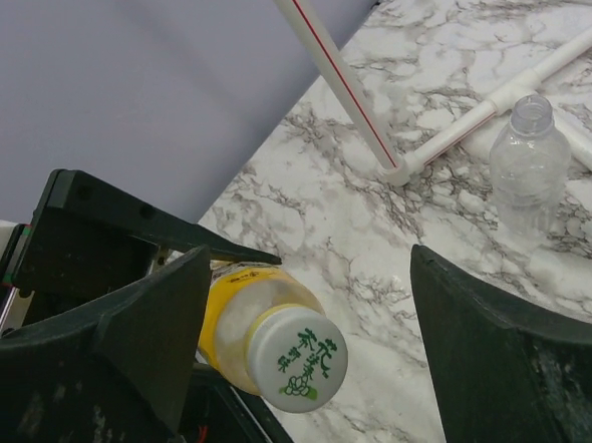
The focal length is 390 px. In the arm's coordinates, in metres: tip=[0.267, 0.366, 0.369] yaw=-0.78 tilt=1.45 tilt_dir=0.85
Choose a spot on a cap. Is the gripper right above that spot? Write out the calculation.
Cap: pixel (297, 350)
Where the gripper would land: (461, 380)
Error right in the image ≈ 0.003 m
Error up in the image ≈ -0.037 m (measured parallel to the ground, though from here the point appears above the landing spot)
Image right, in the arm's axes = (cos(yaw), sin(yaw)) = (cos(-0.78), sin(-0.78)) = (0.711, -0.703)
Image up, in the arm's axes = (-sin(yaw), cos(yaw)) = (0.703, 0.711)
Move = error right × image right + error up × image up = 0.003 × (0.711, -0.703) + (-0.037) × (0.703, 0.711) = (-0.024, -0.028) m
Target = tip + move = (0.267, 0.366) + (-0.024, -0.028) = (0.243, 0.338) m
Length of the move = √((-0.024)² + (-0.028)²) = 0.037 m
Lined up (within 0.02 m)? 0.037 ≥ 0.02, so no
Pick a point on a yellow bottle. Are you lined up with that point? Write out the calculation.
Yellow bottle: pixel (268, 338)
Where the gripper would land: (461, 380)
Error right in the image ≈ -0.003 m
Error up in the image ≈ -0.034 m (measured parallel to the ground, though from here the point appears above the landing spot)
Image right, in the arm's axes = (cos(yaw), sin(yaw)) = (cos(-0.78), sin(-0.78)) = (0.711, -0.703)
Image up, in the arm's axes = (-sin(yaw), cos(yaw)) = (0.703, 0.711)
Move = error right × image right + error up × image up = -0.003 × (0.711, -0.703) + (-0.034) × (0.703, 0.711) = (-0.026, -0.022) m
Target = tip + move = (0.267, 0.366) + (-0.026, -0.022) = (0.241, 0.344) m
Length of the move = √((-0.026)² + (-0.022)²) = 0.034 m
Lined up (within 0.02 m)? 0.034 ≥ 0.02, so no
